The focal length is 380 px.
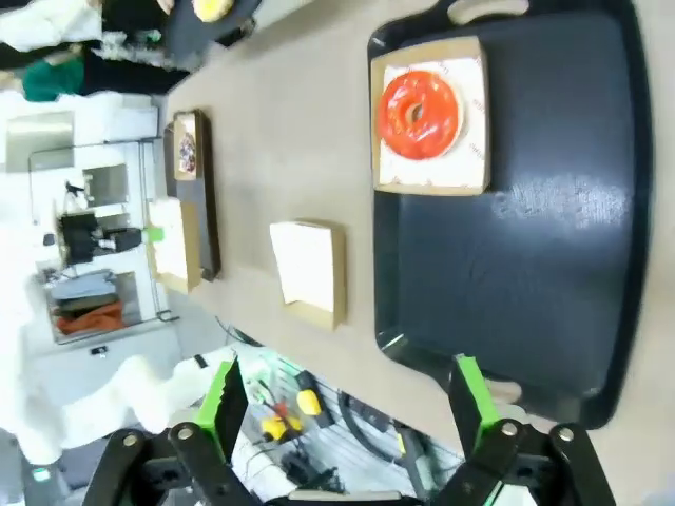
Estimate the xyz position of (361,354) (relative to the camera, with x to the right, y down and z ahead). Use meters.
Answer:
(0.025, 0.129, 0.521)

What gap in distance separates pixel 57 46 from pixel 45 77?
225 millimetres

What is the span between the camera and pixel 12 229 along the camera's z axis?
9.171 feet

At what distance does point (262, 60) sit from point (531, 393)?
614 mm

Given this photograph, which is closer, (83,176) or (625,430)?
(625,430)

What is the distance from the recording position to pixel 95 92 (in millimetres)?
2028

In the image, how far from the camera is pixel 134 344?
368.2 cm

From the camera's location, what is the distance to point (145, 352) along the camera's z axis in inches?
147.80

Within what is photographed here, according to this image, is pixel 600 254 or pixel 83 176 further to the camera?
pixel 83 176

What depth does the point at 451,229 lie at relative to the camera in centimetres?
37.7

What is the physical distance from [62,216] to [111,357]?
12.553 feet

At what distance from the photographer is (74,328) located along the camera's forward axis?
318.7cm

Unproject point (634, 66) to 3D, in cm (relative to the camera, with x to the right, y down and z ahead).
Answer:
(23.0, -15.4, 21.0)

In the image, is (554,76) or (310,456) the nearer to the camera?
(554,76)

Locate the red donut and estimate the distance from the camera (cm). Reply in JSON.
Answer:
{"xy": [420, 113], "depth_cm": 33.4}

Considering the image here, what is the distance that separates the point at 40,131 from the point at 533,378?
437.0cm

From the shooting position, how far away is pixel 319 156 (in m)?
0.512

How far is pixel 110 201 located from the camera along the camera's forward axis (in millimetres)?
3508
